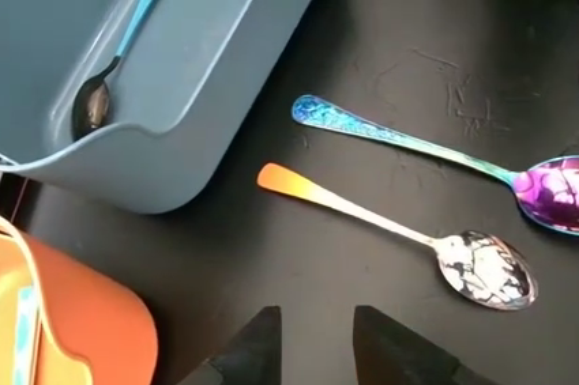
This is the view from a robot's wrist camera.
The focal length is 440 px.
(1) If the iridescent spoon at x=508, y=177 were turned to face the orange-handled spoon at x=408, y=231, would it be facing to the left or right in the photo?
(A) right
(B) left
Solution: B
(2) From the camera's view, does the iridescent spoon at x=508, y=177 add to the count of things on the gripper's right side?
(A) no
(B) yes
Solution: B
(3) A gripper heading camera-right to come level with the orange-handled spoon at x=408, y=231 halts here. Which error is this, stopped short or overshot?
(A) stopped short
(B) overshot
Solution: A
